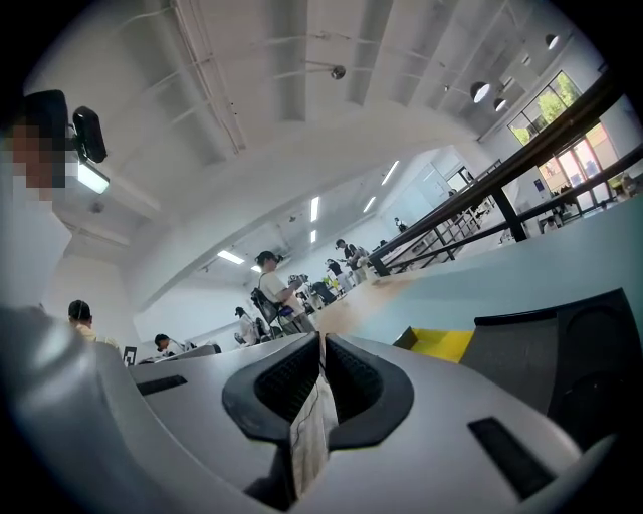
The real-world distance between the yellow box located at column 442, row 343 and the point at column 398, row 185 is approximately 19.7 feet.
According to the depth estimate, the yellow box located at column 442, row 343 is 0.9 feet from the camera.
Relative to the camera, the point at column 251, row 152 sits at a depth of 6.6 feet.
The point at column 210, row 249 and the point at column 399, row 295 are 7.2 feet apart.
